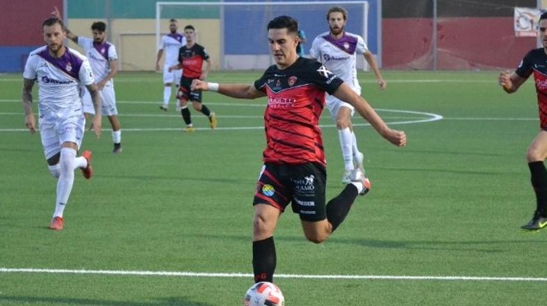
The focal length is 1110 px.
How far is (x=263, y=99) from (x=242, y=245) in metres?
25.7

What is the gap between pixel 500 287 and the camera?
8683 millimetres

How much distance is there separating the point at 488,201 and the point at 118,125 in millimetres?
8720

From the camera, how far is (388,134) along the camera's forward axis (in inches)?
311

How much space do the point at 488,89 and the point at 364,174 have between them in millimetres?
24309

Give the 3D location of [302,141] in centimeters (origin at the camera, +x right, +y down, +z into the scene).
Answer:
(21, -8, 813)

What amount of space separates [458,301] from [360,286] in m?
0.90

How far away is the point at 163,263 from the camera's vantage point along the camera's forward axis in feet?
32.4

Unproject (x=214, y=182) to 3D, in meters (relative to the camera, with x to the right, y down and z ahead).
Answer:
(-0.85, 0.42, 15.92)

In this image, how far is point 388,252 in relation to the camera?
1033cm

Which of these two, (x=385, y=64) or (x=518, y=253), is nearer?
(x=518, y=253)

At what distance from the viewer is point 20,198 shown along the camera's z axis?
47.3 feet

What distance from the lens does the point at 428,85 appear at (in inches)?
1664

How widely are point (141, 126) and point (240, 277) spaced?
1748 cm

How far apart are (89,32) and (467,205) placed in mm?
46740

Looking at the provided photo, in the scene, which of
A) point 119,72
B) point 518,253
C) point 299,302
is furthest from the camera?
point 119,72

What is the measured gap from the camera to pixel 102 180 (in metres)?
16.4

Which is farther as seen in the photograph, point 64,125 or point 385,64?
point 385,64

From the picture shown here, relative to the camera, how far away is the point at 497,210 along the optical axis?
13.0 meters

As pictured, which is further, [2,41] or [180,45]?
[2,41]

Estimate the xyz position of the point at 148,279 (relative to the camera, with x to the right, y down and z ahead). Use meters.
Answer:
(-1.03, 1.04, 9.19)

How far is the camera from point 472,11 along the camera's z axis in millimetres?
56244

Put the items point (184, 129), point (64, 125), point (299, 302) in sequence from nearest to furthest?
point (299, 302)
point (64, 125)
point (184, 129)
